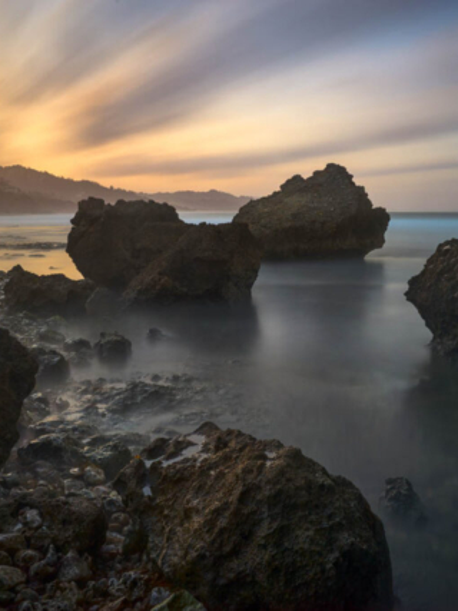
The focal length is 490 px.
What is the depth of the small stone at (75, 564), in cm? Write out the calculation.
Endpoints: (59, 571), (92, 571)
True size ≈ 20.2 cm
Size in pixels = 92 - 59 = 33 px
Distance from the camera = focal length × true size / size in pixels = 490 × 20.2 / 33 = 299.9 cm
